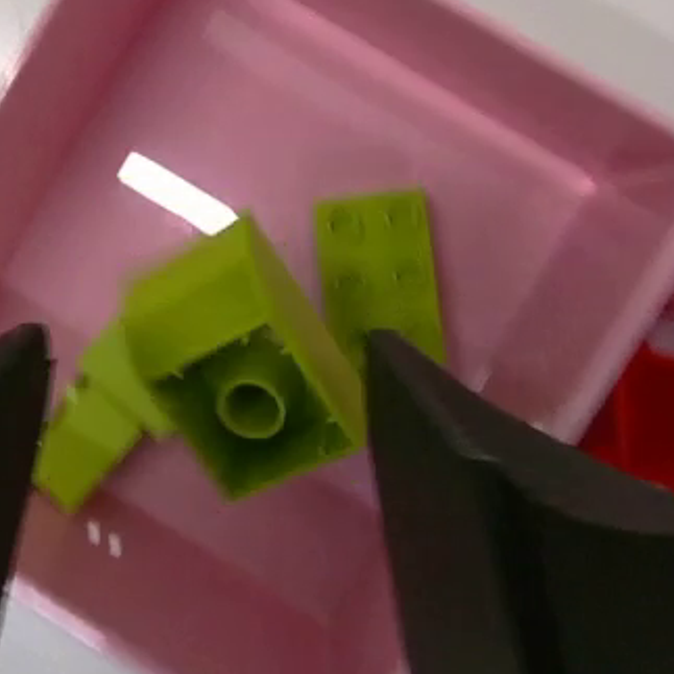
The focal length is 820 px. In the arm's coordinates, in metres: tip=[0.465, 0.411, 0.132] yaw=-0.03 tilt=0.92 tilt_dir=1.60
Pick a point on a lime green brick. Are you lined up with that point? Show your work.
Lime green brick: pixel (249, 372)
Going straight down, the gripper lands at: (212, 339)
Gap right in the picture ~ 0.007 m
Gap up in the picture ~ -0.008 m
Picture right, in the arm's axes = (cos(yaw), sin(yaw)) = (cos(-0.03), sin(-0.03)) = (1.000, -0.030)
Picture up, in the arm's axes = (-sin(yaw), cos(yaw)) = (0.030, 1.000)
Move = gap right * picture right + gap up * picture up = 0.007 * (1.000, -0.030) + (-0.008) * (0.030, 1.000) = (0.007, -0.008) m
Target = tip + move = (0.465, 0.411) + (0.007, -0.008) = (0.472, 0.403) m
Distance to move = sqrt(0.007**2 + (-0.008)**2) = 0.011 m
Lined up (within 0.02 m)? 0.011 < 0.02, so yes
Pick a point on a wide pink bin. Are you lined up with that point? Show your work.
Wide pink bin: pixel (69, 101)
Going straight down, the gripper lands at: (212, 339)
Gap right in the picture ~ -0.047 m
Gap up in the picture ~ 0.061 m
Picture right, in the arm's axes = (cos(yaw), sin(yaw)) = (cos(-0.03), sin(-0.03)) = (1.000, -0.030)
Picture up, in the arm's axes = (-sin(yaw), cos(yaw)) = (0.030, 1.000)
Move = gap right * picture right + gap up * picture up = -0.047 * (1.000, -0.030) + 0.061 * (0.030, 1.000) = (-0.045, 0.062) m
Target = tip + move = (0.465, 0.411) + (-0.045, 0.062) = (0.420, 0.473) m
Distance to move = sqrt((-0.045)**2 + 0.062**2) = 0.077 m
Lined up (within 0.02 m)? 0.077 >= 0.02, so no
